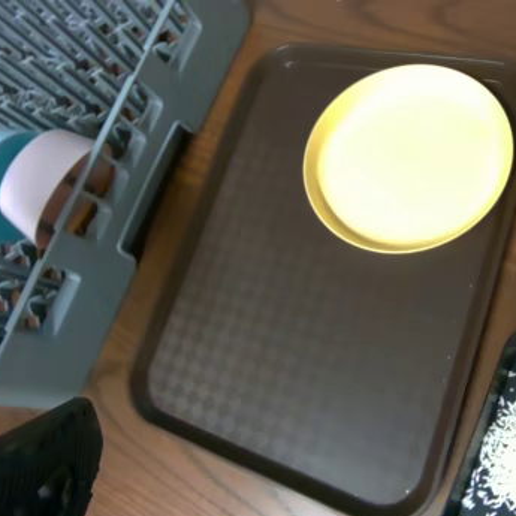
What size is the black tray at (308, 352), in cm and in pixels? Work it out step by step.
True span ≈ 41.1 cm
Edges: (271, 478), (393, 52)
Span in pixels = √((393 − 271)² + (478 − 52)²) = 443 px
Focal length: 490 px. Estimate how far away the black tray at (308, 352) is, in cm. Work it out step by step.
Depth = focal length × true span ÷ span in pixels = 490 × 41.1 ÷ 443 = 45.5 cm
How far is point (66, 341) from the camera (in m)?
0.459
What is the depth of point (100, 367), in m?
0.490
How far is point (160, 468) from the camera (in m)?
0.441
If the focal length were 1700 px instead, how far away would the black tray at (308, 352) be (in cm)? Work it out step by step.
Depth = focal length × true span ÷ span in pixels = 1700 × 41.1 ÷ 443 = 157.7 cm
